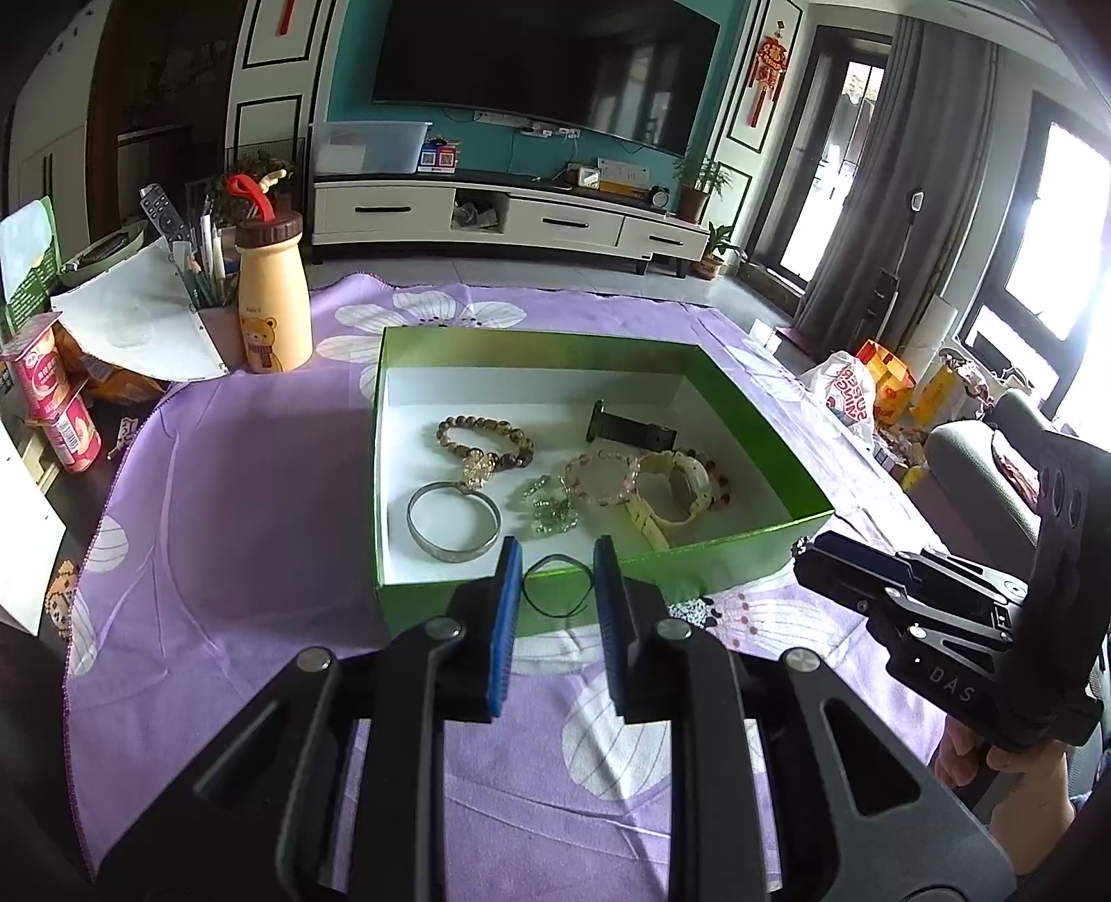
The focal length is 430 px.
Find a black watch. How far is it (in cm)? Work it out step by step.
Pixel: (629, 431)
Edge pixels: (590, 420), (674, 441)
Span in the image = √((674 - 590)² + (441 - 420)²) = 87 px
Real span ≈ 6.7 cm
Distance from the camera = focal length · real span / span in the image = 430 · 6.7 / 87 = 33.1 cm
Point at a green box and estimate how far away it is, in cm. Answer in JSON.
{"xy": [695, 556], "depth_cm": 20.0}
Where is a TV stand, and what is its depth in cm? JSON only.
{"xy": [500, 216], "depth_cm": 172.9}
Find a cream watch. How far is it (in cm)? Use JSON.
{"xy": [678, 486], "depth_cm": 30.5}
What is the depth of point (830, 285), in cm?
191.4
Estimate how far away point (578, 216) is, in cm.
181.6
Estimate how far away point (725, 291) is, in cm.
242.9
